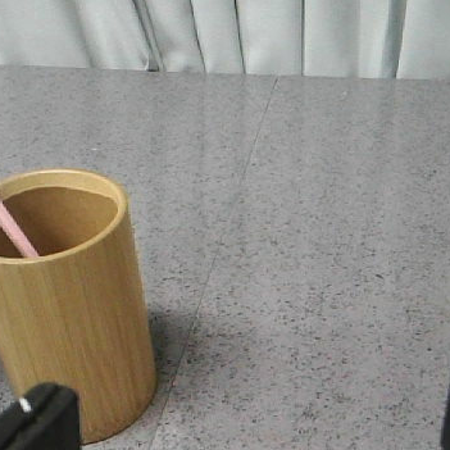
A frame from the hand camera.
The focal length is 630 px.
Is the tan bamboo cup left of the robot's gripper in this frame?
Yes
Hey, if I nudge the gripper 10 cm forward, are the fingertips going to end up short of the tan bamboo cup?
Yes
